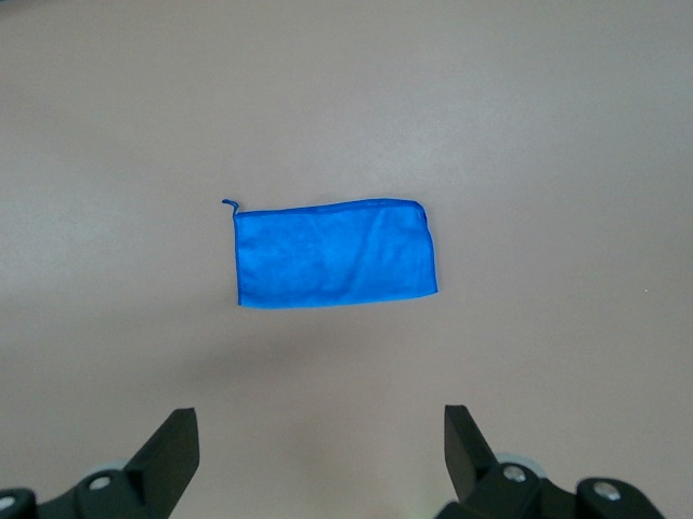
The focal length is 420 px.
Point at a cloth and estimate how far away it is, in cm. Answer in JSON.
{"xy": [362, 251], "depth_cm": 62.6}
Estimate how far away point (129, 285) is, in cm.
64.2
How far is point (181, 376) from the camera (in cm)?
65.8
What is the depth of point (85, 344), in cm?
65.4
